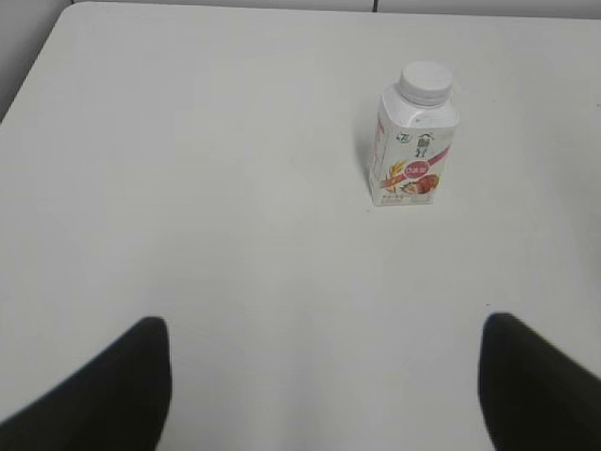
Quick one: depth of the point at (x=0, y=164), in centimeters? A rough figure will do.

45 centimeters

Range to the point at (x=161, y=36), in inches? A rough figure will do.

23 inches

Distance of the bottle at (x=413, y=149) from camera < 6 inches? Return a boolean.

false

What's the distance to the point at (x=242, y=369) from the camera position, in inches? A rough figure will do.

14 inches

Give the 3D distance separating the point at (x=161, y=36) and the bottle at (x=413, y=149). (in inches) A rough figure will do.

14 inches

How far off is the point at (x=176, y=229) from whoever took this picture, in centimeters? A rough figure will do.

42 centimeters

